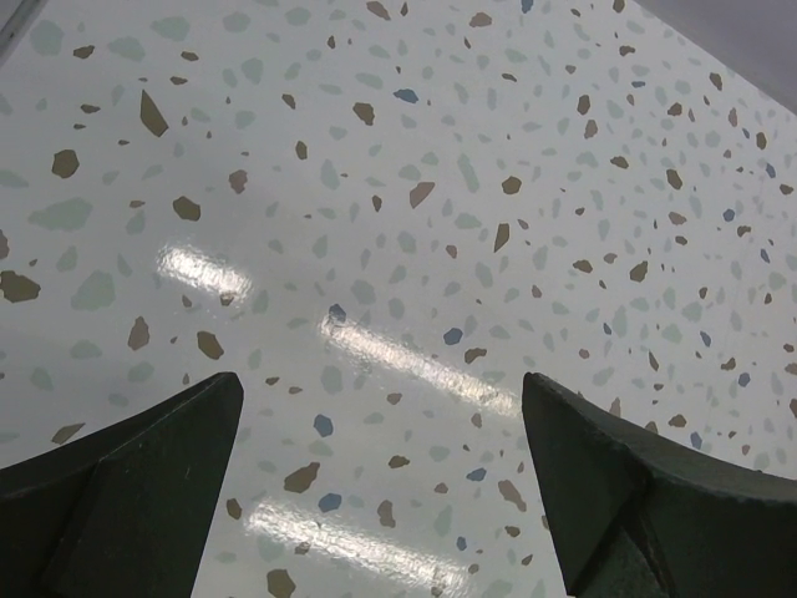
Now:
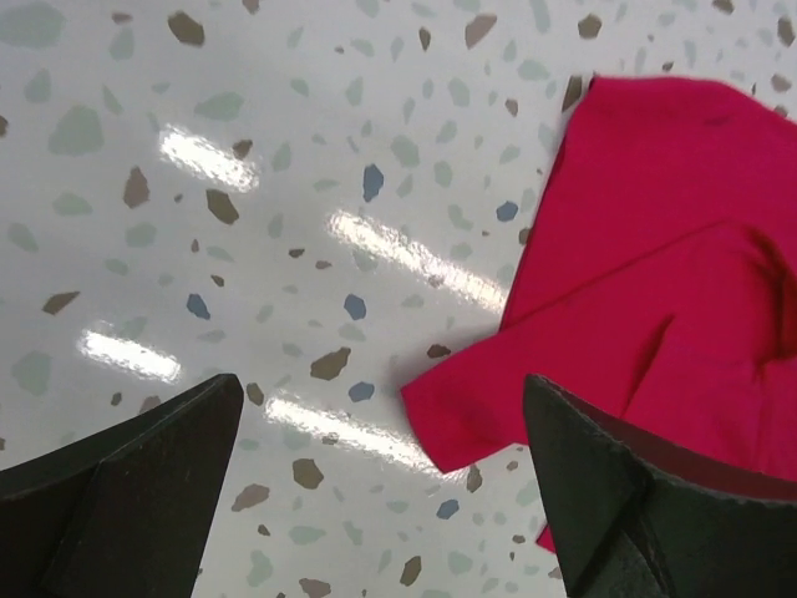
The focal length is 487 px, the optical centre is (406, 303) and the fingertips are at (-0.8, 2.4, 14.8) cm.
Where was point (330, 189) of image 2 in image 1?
[301, 326]
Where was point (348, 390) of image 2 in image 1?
[318, 501]
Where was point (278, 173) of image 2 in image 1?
[257, 315]
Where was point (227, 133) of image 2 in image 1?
[216, 285]
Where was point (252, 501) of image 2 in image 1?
out of view
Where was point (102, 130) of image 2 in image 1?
[115, 289]
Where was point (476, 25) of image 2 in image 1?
[418, 190]
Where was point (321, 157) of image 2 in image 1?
[293, 300]
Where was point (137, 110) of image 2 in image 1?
[144, 272]
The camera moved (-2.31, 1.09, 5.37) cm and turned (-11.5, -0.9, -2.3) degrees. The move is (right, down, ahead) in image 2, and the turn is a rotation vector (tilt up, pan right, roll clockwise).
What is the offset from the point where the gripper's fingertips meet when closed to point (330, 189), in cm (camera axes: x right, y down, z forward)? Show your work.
Same point in image 1: (301, 326)
Lens distortion: small
With the camera's turn undone = (301, 326) rotated by (11.5, 0.9, 2.3) degrees = (309, 224)
Parallax in y = 224 - 189 = 35 px
Pixels from centre = 224 - 303 = -79 px
Depth = (focal length * move down - pixels from centre * move ahead) / parallax = (487 * 1.09 - (-79) * 5.37) / 35 = (530.83 - (-424.23)) / 35 = 955.06 / 35 = 27.3 cm
Right of the camera = (x - centre x) * depth / focal length = (330 - 406) * 27.3 / 487 = -4.3 cm
Down from the camera = (y - centre y) * depth / focal length = (189 - 303) * 27.3 / 487 = -6.4 cm
From the fingertips = (right, down, depth) - fingertips = (-4.3, -6.4, 27.3) - (-0.8, 2.4, 14.8) = (-3.5, -8.8, 12.5) cm
Between the fingers? no
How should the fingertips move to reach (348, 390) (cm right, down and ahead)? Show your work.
Same point in image 1: (318, 501)
Lens distortion: small
With the camera's turn undone = (318, 501) rotated by (11.5, 0.9, 2.3) degrees = (325, 391)
Parallax in x = 325 - 348 = -23 px
Pixels from centre = 325 - 406 = -81 px
Depth = (focal length * move right - pixels from centre * move ahead) / parallax = (487 * (-2.31) - (-81) * 5.37) / (-23) = (-1124.97 - (-434.97)) / (-23) = -690 / (-23) = 30.0 cm
Right of the camera = (x - centre x) * depth / focal length = (348 - 406) * 30.0 / 487 = -3.6 cm
Down from the camera = (y - centre y) * depth / focal length = (390 - 303) * 30.0 / 487 = 5.4 cm
From the fingertips = (right, down, depth) - fingertips = (-3.6, 5.4, 30.0) - (-0.8, 2.4, 14.8) = (-2.8, 3.0, 15.2) cm
Between the fingers? no
